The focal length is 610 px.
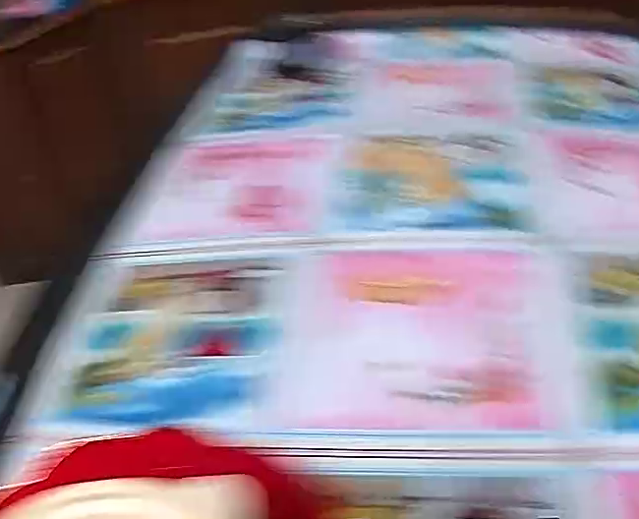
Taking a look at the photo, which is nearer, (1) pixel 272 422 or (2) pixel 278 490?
(2) pixel 278 490

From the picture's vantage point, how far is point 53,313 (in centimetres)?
38.4

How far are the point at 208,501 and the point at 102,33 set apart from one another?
147.3 cm

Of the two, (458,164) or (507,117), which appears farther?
(507,117)

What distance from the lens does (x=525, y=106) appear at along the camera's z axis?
0.496 meters

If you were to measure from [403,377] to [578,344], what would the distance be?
93 millimetres

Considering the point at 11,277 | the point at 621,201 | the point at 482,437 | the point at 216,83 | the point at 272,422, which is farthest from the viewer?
the point at 11,277

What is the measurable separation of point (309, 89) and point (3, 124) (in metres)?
1.178

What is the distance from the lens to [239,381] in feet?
1.015

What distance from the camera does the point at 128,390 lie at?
1.046ft

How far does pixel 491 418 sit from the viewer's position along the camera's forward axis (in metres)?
0.265

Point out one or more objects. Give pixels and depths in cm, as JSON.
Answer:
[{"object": "glossy pink-and-blue picture tablecloth", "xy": [433, 335], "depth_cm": 31.1}, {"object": "dark wood cabinet", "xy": [20, 120], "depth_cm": 139.2}]

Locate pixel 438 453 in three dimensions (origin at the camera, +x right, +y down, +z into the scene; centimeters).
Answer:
(5.2, 8.6, 25.6)

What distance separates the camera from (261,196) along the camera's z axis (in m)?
0.440

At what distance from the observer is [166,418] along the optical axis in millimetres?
300

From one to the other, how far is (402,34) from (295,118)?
0.729 feet

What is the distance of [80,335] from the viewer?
0.361m

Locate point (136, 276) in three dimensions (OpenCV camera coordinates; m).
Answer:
(-0.123, 0.008, 0.394)
